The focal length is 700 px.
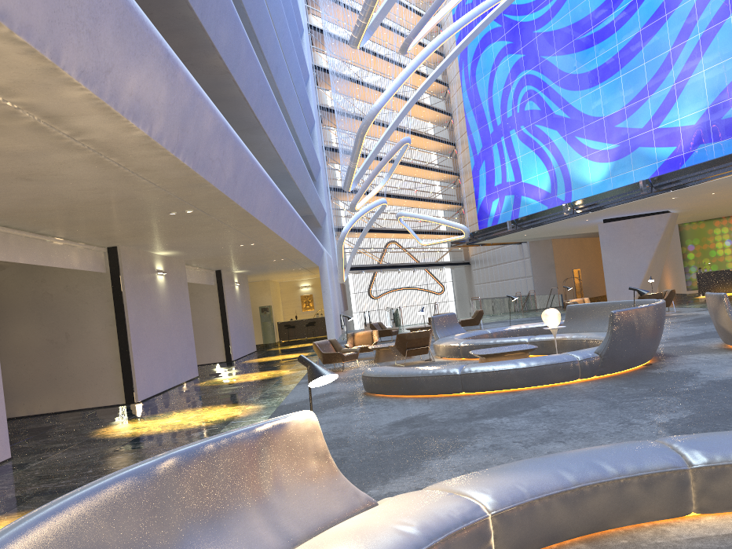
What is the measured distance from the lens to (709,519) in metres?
4.13

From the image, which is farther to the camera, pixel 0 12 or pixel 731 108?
pixel 731 108

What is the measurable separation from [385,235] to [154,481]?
47.9m

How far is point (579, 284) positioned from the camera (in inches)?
1887

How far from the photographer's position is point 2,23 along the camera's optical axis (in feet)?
13.8

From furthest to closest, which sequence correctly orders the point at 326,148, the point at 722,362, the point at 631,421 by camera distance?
the point at 326,148
the point at 722,362
the point at 631,421

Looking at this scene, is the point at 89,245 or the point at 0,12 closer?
the point at 0,12

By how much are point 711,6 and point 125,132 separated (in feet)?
75.5

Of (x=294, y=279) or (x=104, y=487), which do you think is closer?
(x=104, y=487)

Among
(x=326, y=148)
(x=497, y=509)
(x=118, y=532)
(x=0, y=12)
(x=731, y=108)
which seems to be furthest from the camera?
(x=326, y=148)

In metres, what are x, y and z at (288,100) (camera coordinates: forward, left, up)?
(24.29, 2.67, 5.99)

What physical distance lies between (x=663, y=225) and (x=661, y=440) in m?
29.5

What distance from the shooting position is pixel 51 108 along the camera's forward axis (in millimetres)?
5814

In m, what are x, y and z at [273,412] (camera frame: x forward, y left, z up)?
(10.98, 1.46, -2.19)

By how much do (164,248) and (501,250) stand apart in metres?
37.4

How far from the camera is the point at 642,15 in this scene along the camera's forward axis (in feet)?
87.1

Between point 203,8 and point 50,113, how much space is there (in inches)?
204

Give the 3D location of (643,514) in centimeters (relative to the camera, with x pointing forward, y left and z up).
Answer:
(407, -165, -142)

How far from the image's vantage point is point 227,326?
25907 mm

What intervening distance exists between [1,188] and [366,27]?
12.0 meters

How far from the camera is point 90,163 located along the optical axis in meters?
7.80

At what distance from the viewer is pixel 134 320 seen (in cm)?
1555

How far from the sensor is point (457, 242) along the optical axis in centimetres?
4051
